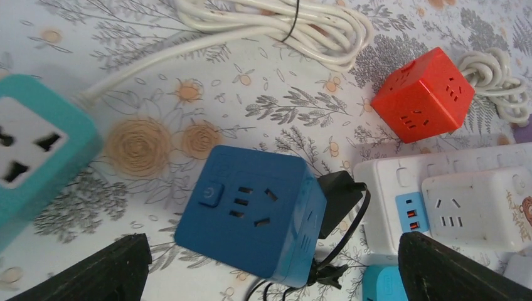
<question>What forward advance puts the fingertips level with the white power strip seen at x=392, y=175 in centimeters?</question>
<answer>12.7 cm.</answer>
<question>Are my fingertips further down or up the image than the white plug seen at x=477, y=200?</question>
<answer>Down.</answer>
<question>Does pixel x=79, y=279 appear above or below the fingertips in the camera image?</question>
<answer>Below.</answer>
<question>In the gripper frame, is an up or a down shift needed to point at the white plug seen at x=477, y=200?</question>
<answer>Down.</answer>
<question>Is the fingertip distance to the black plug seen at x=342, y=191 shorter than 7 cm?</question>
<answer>No.</answer>
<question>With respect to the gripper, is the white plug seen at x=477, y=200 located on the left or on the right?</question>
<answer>Right.</answer>
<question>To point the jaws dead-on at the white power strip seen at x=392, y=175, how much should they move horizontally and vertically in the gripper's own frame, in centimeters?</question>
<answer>Right 10.2 cm, down 4.5 cm.</answer>
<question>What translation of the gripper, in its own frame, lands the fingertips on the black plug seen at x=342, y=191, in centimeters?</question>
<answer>Right 5.2 cm, down 4.0 cm, forward 9.6 cm.</answer>
